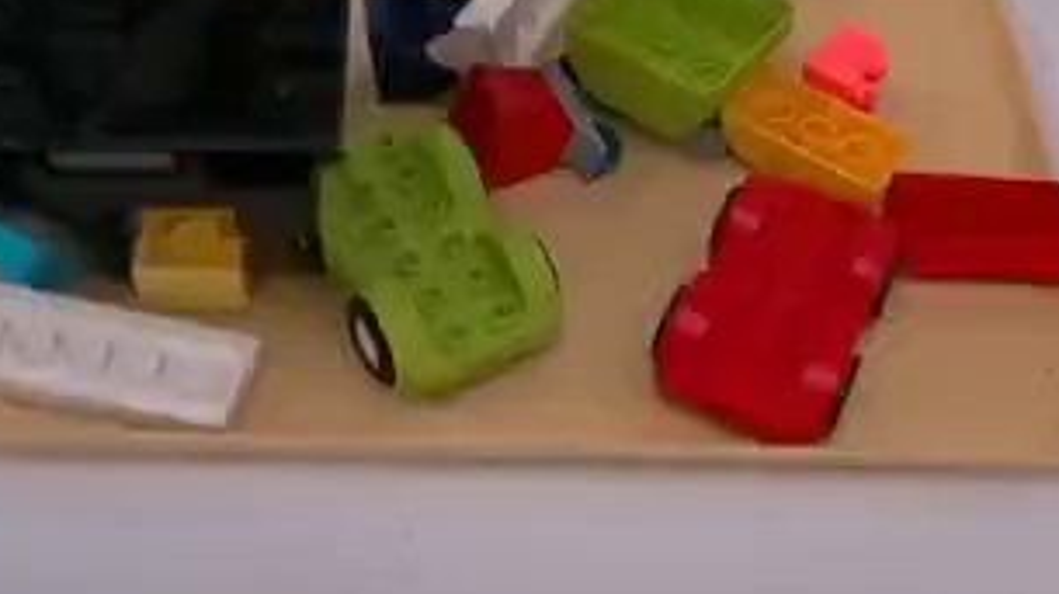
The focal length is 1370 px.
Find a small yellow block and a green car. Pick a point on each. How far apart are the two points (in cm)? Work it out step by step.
Small yellow block: at (185, 269), depth ~ 40.6 cm
Green car: at (456, 286), depth ~ 42.0 cm
Difference across the image ~ 7.9 cm
Depth difference = 42.0 - 40.6 = 1.4 cm
Distance = sqrt(difference across the image**2 + depth difference**2) = sqrt(7.9**2 + 1.4**2) = 8.0 cm
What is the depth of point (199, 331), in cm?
40.7
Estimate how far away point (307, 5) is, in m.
0.37
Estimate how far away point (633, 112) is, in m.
0.48
